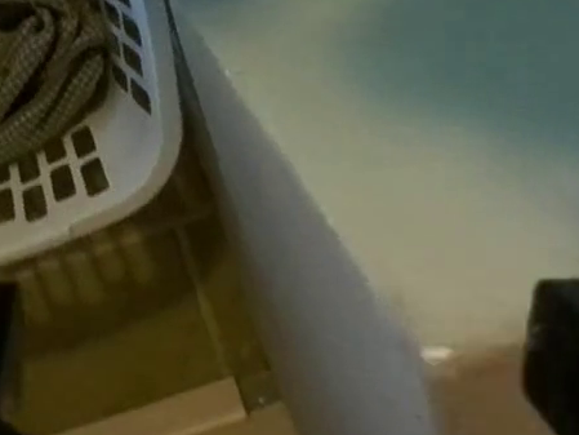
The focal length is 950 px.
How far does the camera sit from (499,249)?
1.214 ft

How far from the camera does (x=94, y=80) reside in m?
0.983

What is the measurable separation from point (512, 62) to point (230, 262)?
775 millimetres

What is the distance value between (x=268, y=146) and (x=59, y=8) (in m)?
0.502

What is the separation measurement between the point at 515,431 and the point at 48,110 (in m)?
0.733

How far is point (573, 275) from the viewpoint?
347mm

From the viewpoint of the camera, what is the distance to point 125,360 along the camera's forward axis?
126.9cm

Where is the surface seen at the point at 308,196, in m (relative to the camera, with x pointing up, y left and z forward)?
(0.010, -0.008, 0.445)

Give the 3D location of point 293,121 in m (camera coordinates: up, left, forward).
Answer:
(0.051, -0.001, 0.519)

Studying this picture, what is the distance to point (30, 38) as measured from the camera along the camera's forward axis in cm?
94.0

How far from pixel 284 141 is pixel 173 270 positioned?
2.476ft

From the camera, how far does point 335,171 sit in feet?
1.491

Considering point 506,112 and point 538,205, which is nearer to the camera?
point 538,205

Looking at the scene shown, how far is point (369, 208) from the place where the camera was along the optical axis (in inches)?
16.41

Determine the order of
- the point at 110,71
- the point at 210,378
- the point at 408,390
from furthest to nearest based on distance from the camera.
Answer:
the point at 210,378 > the point at 110,71 > the point at 408,390

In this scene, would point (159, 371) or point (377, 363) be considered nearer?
point (377, 363)

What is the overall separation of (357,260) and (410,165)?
7.2 centimetres

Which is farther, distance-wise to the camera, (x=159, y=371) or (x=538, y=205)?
(x=159, y=371)

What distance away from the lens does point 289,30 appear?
653 millimetres

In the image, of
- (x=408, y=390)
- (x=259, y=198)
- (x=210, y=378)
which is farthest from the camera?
(x=210, y=378)

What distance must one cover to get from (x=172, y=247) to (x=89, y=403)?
0.848ft

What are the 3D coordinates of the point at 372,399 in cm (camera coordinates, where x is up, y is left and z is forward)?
(-8.5, -3.7, 45.9)

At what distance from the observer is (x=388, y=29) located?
60.0 cm
